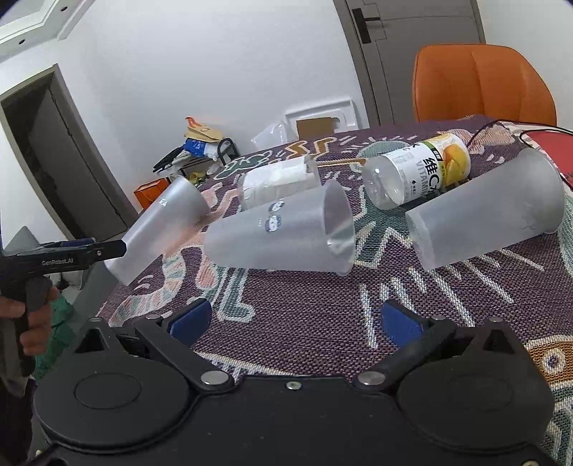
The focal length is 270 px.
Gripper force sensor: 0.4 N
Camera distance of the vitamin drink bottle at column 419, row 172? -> about 25.9 cm
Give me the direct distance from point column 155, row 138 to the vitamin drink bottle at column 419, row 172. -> about 231.6 cm
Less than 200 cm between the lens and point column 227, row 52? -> yes
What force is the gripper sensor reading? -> The gripper force sensor reads 0.4 N.
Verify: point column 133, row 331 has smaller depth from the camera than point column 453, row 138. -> yes
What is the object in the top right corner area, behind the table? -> An orange chair back
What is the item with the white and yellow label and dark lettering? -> A bottle lying on its side
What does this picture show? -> A gripper with two dark jaws is held over a table with a patterned cloth, on which several whitish plastic cups or containers and a bottle are lying on their sides.
